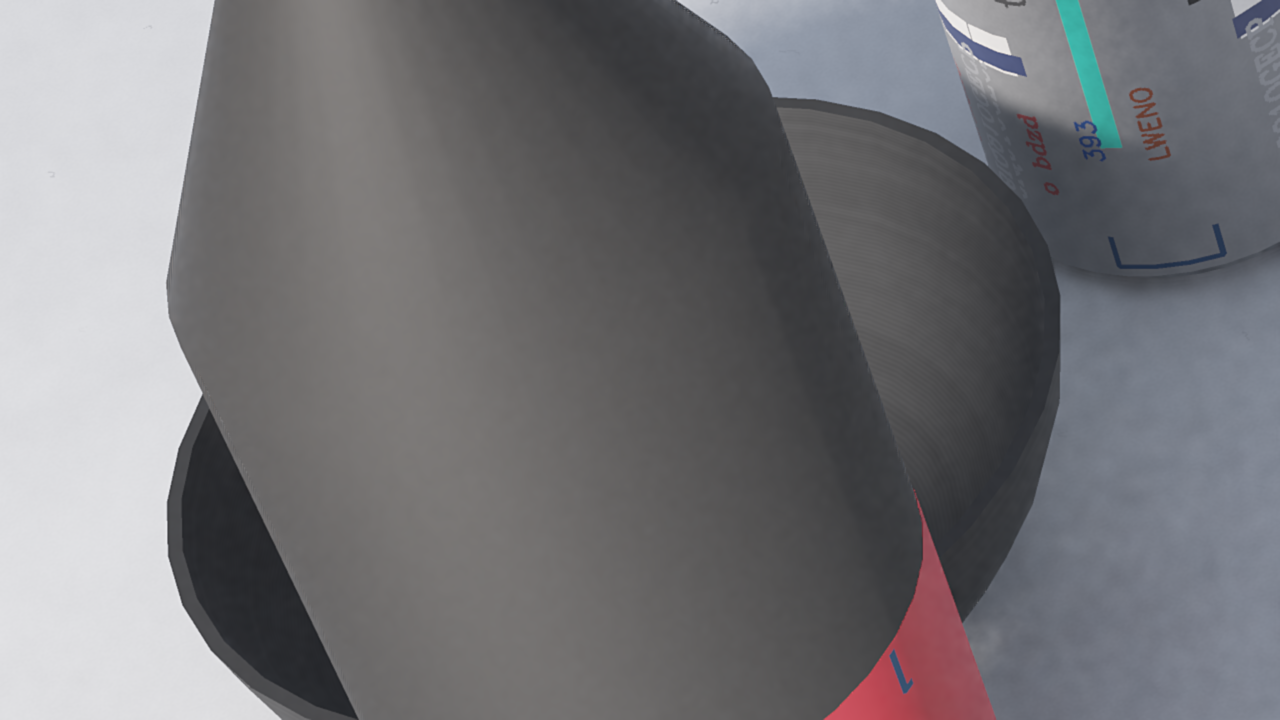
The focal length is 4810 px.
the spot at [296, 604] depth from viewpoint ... 923 mm
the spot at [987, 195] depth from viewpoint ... 908 mm
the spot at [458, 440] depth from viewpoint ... 628 mm
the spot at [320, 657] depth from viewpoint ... 916 mm
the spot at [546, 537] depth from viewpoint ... 639 mm
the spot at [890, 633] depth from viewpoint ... 682 mm
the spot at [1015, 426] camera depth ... 901 mm
